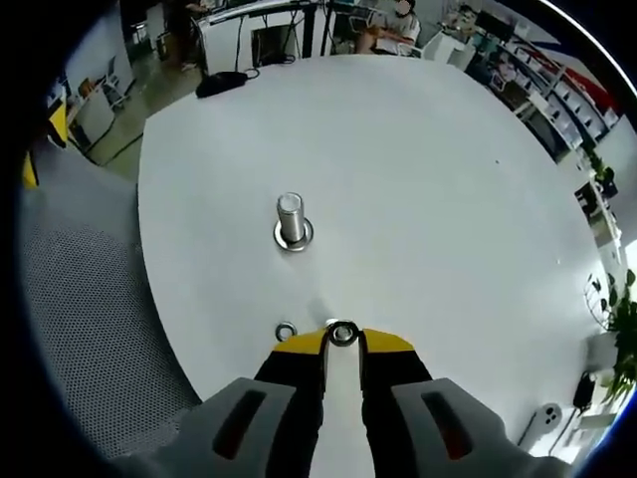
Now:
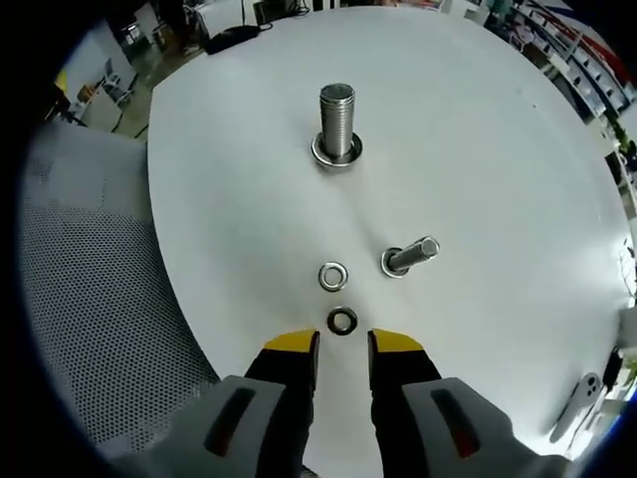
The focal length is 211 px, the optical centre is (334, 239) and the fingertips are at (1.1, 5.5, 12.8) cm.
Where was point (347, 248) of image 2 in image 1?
[298, 313]
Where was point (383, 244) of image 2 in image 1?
[327, 313]
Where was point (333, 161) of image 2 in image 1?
[289, 246]
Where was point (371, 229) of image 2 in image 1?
[319, 299]
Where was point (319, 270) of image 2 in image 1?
[275, 327]
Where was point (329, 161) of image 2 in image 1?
[286, 246]
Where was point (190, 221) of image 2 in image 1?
[176, 272]
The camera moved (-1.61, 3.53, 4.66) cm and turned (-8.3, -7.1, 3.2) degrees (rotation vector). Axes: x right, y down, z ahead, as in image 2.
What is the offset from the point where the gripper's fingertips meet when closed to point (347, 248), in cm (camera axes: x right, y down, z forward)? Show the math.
Same point in image 1: (298, 313)
Lens distortion: too large to triangulate
Depth ≈ 14.4 cm
Right of the camera = (x - centre x) · depth / focal length = (347 - 334) · 14.4 / 211 = 0.9 cm
Down from the camera = (y - centre y) · depth / focal length = (248 - 239) · 14.4 / 211 = 0.6 cm
Offset = (right, down, depth) - fingertips = (0.9, 0.6, 14.4) - (1.1, 5.5, 12.8) = (-0.2, -4.9, 1.6) cm
Between the fingers? no
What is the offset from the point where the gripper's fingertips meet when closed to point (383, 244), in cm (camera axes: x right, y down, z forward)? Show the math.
Same point in image 1: (327, 313)
Lens distortion: too large to triangulate
Depth ≈ 14.4 cm
Right of the camera = (x - centre x) · depth / focal length = (383 - 334) · 14.4 / 211 = 3.3 cm
Down from the camera = (y - centre y) · depth / focal length = (244 - 239) · 14.4 / 211 = 0.3 cm
Offset = (right, down, depth) - fingertips = (3.3, 0.3, 14.4) - (1.1, 5.5, 12.8) = (2.2, -5.2, 1.6) cm
Between the fingers? no
